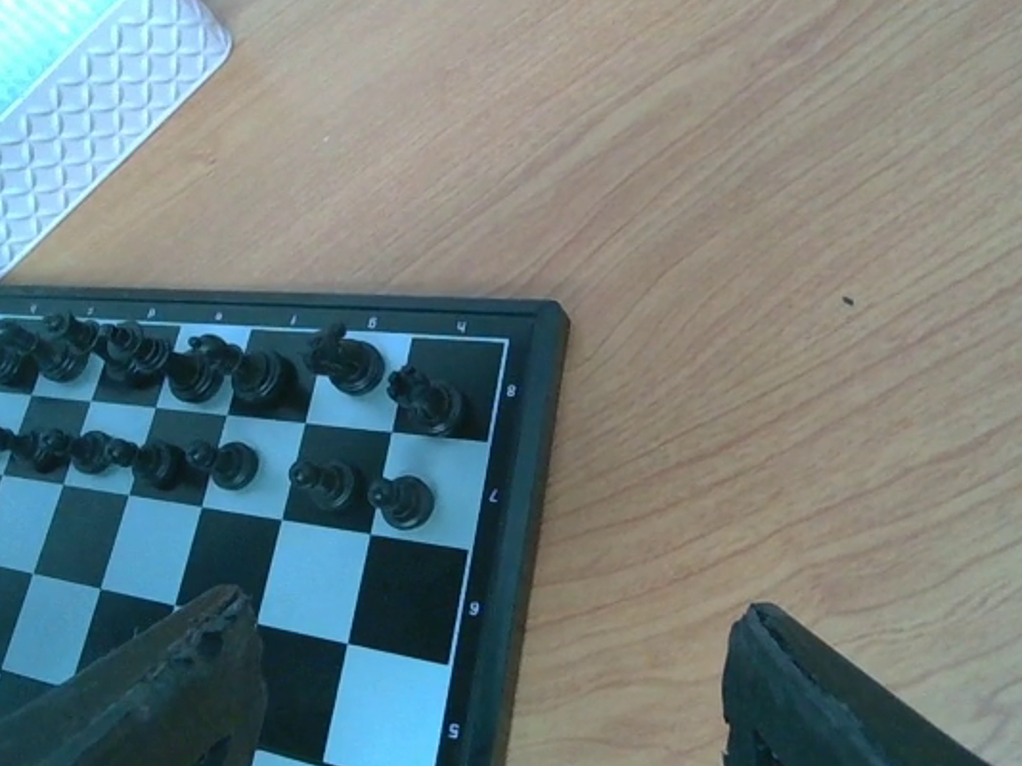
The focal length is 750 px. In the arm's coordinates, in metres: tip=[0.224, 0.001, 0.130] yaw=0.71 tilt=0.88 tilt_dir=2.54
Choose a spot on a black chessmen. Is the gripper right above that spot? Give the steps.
Black chessmen: pixel (351, 362)
Going straight down, the gripper lands at: (641, 641)
Gap right in the image ≈ -0.078 m
Gap up in the image ≈ 0.080 m
Image right, in the arm's axes = (cos(yaw), sin(yaw)) = (cos(0.71), sin(0.71)) = (0.758, 0.652)
Image up, in the arm's axes = (-sin(yaw), cos(yaw)) = (-0.652, 0.758)
Move = gap right · image right + gap up · image up = -0.078 · (0.758, 0.652) + 0.080 · (-0.652, 0.758) = (-0.111, 0.010) m
New position = tip + move = (0.224, 0.001) + (-0.111, 0.010) = (0.113, 0.011) m
Distance to move = √((-0.111)² + 0.010²) = 0.111 m
Lined up (within 0.02 m)? 0.111 ≥ 0.02, so no
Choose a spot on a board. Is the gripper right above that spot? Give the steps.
Board: pixel (16, 569)
Going straight down, the gripper lands at: (641, 641)
Gap right in the image ≈ -0.214 m
Gap up in the image ≈ 0.024 m
Image right, in the arm's axes = (cos(yaw), sin(yaw)) = (cos(0.71), sin(0.71)) = (0.758, 0.652)
Image up, in the arm's axes = (-sin(yaw), cos(yaw)) = (-0.652, 0.758)
Move = gap right · image right + gap up · image up = -0.214 · (0.758, 0.652) + 0.024 · (-0.652, 0.758) = (-0.178, -0.121) m
New position = tip + move = (0.224, 0.001) + (-0.178, -0.121) = (0.046, -0.120) m
Distance to move = √((-0.178)² + (-0.121)²) = 0.215 m
Lined up (within 0.02 m)? 0.215 ≥ 0.02, so no
